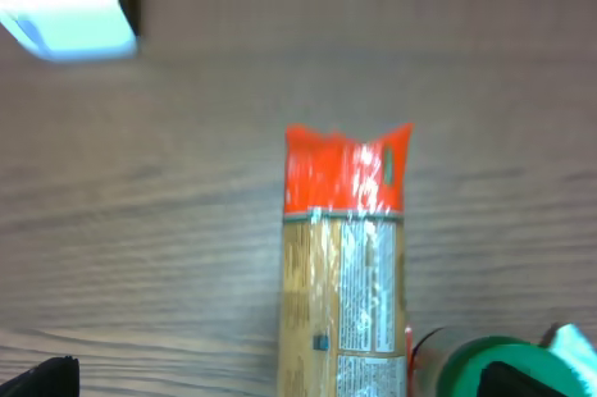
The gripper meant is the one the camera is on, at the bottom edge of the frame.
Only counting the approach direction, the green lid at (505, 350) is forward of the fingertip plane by 8.6 cm.
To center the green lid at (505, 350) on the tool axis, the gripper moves 10.8 cm to the right and 6.5 cm down.
